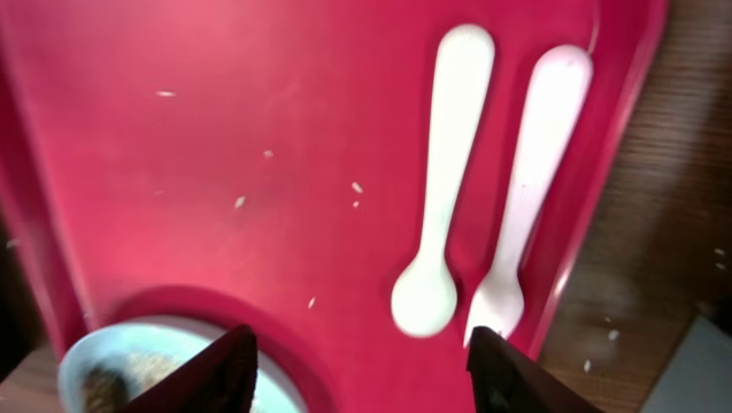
Checking: how far is point 486,67 from my camera right now? Use a full sentence.
Answer: The estimated depth of point 486,67 from the camera is 5.8 in.
Checking: how far is point 468,40 from point 497,357? Use a full sentence.
Answer: The distance separating point 468,40 and point 497,357 is roughly 4.7 in.
Work out how far point 138,147 is from point 403,140. Use a full sentence.
Answer: Taking depth into account, point 138,147 and point 403,140 are 5.6 in apart.
Looking at this photo, what's the depth of point 468,40? Use a full sentence.
Answer: Point 468,40 appears at a camera distance of 5.8 in.
how far is point 486,67 from point 283,176 in real life
Use a full sentence.
Answer: Point 283,176 and point 486,67 sit about 4.2 in from each other.
Compute the depth of point 497,357 in camera coordinates. Use a full sentence.
Answer: In camera coordinates, point 497,357 has a depth of 3.0 in.
distance from camera to point 403,140? Use a full sentence.
Answer: From the lens, point 403,140 is about 6.9 in away.
